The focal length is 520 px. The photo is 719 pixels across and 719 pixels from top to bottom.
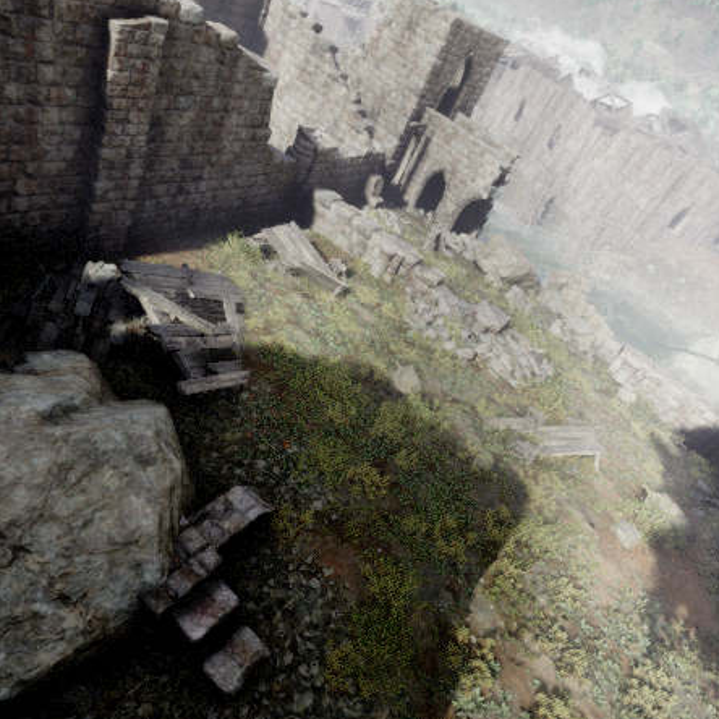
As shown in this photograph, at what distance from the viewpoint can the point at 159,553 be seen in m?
8.31

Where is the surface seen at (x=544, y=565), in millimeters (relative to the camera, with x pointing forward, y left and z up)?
(12143, -4247, -4635)

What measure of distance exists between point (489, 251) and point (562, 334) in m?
5.39

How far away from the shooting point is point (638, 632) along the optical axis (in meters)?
11.6

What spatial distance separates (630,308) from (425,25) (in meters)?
24.8

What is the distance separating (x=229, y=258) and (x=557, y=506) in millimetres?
12908

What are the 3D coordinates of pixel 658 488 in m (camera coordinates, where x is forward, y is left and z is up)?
(16.10, -9.22, -3.89)

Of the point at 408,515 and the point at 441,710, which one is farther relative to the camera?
the point at 408,515

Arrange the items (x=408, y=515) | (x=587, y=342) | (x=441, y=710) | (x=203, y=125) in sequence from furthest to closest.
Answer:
(x=587, y=342)
(x=203, y=125)
(x=408, y=515)
(x=441, y=710)

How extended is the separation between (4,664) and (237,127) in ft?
49.3

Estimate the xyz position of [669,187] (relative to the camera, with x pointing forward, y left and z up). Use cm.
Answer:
(4323, -2708, 1516)

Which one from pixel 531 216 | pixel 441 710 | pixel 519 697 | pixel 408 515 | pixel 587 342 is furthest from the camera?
pixel 531 216

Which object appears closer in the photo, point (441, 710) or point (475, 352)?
point (441, 710)

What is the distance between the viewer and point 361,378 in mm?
15270

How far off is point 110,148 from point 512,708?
50.0ft

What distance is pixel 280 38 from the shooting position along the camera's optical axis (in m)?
25.3

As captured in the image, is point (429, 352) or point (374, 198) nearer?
point (429, 352)

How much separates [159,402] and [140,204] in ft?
23.7

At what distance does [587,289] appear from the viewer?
36.7 m

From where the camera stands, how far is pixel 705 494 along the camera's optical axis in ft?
54.4

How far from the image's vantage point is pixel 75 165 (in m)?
13.3

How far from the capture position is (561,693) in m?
10.0

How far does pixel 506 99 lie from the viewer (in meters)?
62.7
